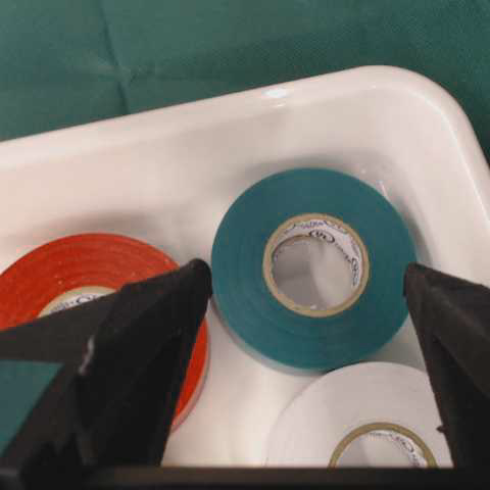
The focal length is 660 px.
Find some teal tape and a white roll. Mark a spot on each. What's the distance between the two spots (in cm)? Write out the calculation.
Teal tape: at (300, 341), depth ≈ 22.1 cm
White roll: at (369, 413), depth ≈ 21.5 cm
Gap in the image plane ≈ 3.2 cm
Depth gap = 22.1 - 21.5 = 0.6 cm
Total distance = √(gap in the image plane² + depth gap²) = √(3.2² + 0.6²) = 3.3 cm
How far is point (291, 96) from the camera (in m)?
0.23
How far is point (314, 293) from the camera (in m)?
0.24
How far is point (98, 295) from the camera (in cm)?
21.8
